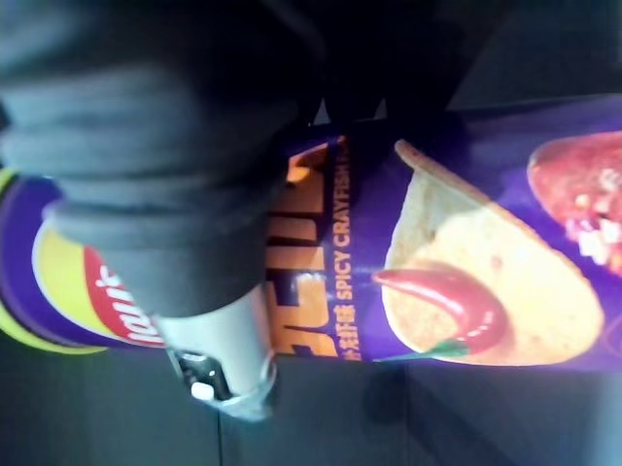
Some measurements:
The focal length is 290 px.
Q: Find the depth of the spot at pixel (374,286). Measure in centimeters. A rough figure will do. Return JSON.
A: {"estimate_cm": 7}
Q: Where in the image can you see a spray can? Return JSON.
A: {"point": null}
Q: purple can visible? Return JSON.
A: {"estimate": true}
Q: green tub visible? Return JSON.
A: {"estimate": false}
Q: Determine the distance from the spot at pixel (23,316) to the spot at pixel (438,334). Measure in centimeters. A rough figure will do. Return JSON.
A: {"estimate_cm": 13}
